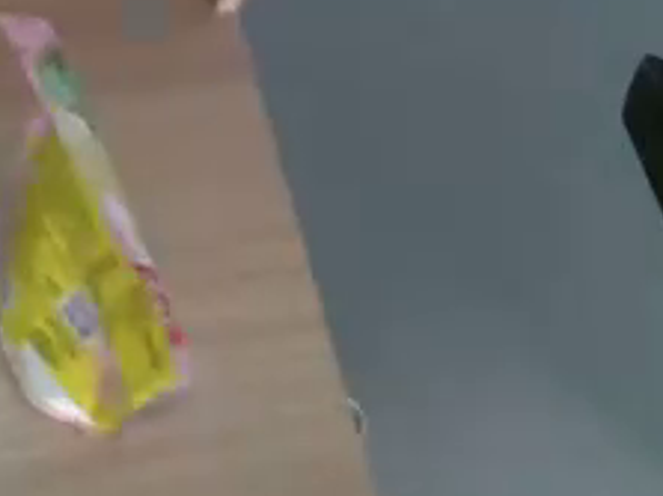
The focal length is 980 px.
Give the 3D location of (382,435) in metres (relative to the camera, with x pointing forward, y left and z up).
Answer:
(1.399, -0.061, -0.256)

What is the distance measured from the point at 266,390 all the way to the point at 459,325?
97.2 cm

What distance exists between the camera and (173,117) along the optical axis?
585mm

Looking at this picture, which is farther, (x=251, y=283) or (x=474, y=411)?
(x=474, y=411)

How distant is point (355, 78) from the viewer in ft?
5.19

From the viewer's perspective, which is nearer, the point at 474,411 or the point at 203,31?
the point at 203,31

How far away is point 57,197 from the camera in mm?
386

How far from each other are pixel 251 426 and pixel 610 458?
1100 mm

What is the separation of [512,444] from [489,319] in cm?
18.2

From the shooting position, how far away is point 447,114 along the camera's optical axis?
1.63 metres

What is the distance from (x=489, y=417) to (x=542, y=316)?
19.3 cm

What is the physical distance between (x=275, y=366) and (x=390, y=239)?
956 mm

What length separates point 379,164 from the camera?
1547 mm

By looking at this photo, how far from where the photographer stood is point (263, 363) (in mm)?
565

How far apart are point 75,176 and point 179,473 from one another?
21.4 centimetres

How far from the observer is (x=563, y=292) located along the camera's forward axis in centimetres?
160.1

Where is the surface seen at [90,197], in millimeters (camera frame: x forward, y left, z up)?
(370, 95, 20)

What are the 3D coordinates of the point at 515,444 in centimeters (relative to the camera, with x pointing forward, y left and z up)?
(148.3, -25.3, -27.7)

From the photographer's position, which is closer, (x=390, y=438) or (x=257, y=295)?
(x=257, y=295)

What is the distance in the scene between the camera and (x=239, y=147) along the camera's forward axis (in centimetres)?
60.1

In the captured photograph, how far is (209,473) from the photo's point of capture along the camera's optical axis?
0.53 m
